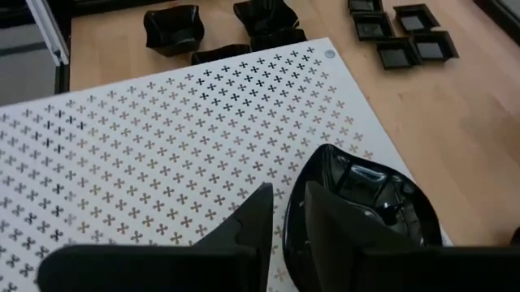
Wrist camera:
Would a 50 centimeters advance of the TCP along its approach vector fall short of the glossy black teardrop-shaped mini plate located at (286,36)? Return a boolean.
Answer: False
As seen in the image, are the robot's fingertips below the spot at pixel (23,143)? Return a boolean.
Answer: True
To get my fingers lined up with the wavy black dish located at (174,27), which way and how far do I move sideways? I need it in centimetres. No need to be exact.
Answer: left by 15
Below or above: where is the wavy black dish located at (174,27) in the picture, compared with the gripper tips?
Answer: Above
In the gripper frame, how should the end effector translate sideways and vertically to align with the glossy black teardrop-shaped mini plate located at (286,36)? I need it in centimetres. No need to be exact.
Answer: right by 3; up by 7
